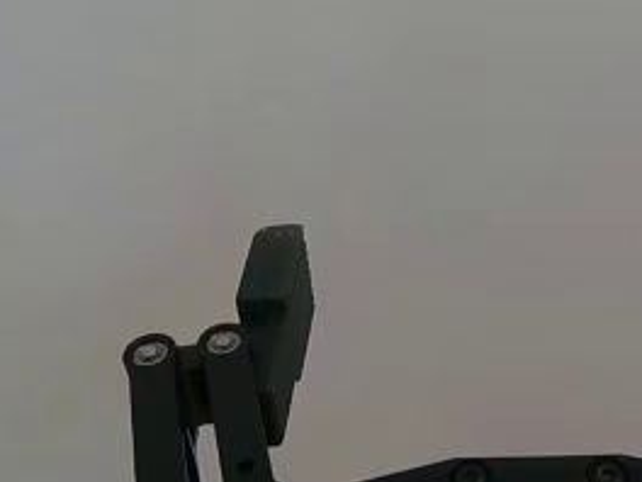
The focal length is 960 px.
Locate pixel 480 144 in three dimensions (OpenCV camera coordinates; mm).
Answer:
(58, -35, 347)

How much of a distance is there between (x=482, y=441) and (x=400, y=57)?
0.15m

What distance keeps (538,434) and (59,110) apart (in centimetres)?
21.8

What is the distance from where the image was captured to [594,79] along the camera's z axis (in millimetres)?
343

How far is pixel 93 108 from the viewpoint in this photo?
12.26 inches

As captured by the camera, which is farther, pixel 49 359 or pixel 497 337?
pixel 497 337

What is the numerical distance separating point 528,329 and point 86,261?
0.17 m

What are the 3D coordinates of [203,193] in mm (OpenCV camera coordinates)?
(-38, -16, 326)

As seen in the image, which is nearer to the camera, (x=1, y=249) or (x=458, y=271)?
(x=1, y=249)

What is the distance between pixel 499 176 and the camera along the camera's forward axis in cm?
35.3

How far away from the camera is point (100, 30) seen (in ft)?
1.01

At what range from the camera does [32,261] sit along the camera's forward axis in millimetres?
315

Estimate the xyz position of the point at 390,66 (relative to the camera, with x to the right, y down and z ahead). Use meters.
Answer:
(0.024, -0.060, 0.330)

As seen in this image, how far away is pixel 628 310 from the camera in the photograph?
38.1 centimetres

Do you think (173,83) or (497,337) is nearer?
(173,83)

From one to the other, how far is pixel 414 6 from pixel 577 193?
3.90 inches

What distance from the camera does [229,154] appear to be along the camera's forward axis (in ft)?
1.07

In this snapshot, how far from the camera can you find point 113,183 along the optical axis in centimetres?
31.8

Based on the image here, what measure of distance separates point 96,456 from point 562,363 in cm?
17.5

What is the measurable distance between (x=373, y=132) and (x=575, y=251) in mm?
98

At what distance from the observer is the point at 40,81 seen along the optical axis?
0.31m
